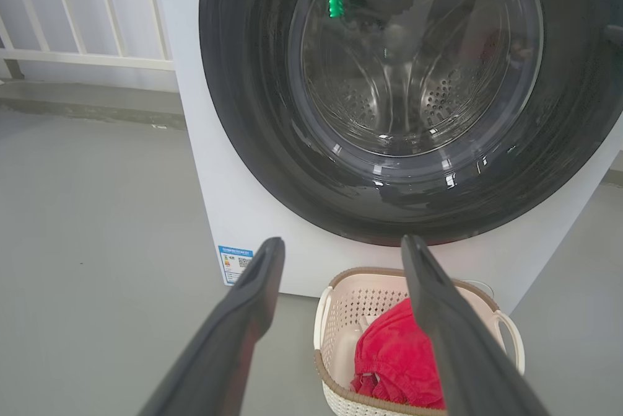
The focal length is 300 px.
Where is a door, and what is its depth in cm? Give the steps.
Position in the image: (243, 103)
Opposite edges: (217, 112), (620, 112)
Apparent size = 620 - 217 = 403 px
Physical size ≈ 49.5 cm
Depth = focal length · physical size / apparent size = 300 · 49.5 / 403 = 36.8 cm
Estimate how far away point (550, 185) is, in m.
0.40
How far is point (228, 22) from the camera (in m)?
0.34
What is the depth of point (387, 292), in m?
0.59
